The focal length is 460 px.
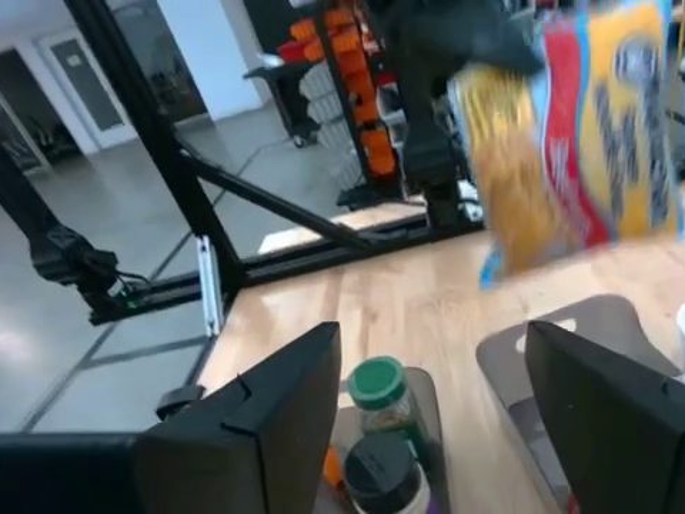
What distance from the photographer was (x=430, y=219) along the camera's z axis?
0.70 m

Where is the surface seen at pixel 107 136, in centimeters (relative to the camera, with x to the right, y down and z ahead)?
(-268.6, -138.9, 558.2)

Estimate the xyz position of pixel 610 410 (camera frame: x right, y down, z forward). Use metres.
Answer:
(0.042, 0.024, 0.069)

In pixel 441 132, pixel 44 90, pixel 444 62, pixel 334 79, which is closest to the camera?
pixel 444 62

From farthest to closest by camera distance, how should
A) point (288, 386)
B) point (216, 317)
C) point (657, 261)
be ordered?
point (216, 317)
point (657, 261)
point (288, 386)

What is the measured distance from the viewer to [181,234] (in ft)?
11.48

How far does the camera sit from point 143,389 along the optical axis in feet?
6.91

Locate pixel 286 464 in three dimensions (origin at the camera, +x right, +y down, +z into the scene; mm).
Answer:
(-8, 31, 70)

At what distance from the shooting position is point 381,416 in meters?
0.34

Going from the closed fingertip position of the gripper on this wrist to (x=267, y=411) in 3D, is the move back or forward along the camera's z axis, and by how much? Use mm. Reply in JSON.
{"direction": "back", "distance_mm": 43}

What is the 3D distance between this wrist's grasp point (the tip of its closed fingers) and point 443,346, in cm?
42.2

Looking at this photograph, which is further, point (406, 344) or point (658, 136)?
point (406, 344)

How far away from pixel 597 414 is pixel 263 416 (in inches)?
2.13

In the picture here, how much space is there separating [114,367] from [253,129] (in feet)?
11.41

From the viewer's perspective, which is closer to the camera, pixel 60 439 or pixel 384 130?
pixel 60 439

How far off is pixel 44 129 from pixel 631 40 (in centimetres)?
625.0

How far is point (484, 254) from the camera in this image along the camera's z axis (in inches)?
24.83

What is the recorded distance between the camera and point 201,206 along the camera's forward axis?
712 mm

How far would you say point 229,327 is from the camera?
2.291 ft

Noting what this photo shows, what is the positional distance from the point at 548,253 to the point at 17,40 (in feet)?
20.30

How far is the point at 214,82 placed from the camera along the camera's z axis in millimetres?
5197

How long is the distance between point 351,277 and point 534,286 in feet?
0.89

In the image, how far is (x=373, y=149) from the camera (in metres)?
2.73

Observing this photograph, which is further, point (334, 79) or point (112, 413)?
point (334, 79)

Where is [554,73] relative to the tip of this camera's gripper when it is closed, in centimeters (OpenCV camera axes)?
(8.3, -10.9, 10.9)

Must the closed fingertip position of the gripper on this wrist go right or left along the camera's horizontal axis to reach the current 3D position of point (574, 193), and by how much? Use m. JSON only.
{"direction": "right", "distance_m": 0.093}

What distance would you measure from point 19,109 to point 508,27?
6.24 m
